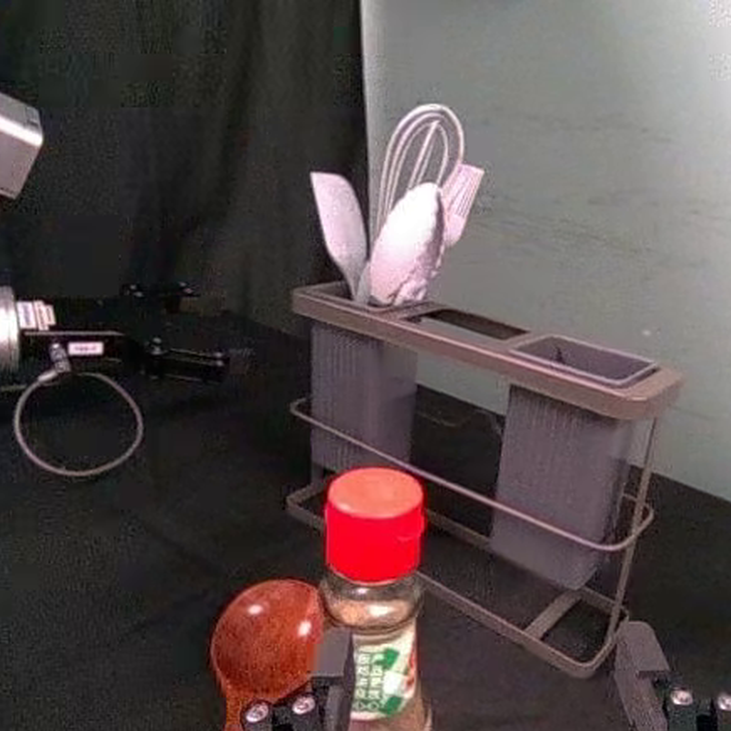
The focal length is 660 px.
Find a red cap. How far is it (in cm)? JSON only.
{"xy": [376, 523], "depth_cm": 19.1}
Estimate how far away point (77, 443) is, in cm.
53.7
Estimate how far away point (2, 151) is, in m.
0.351
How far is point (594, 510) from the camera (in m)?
0.337
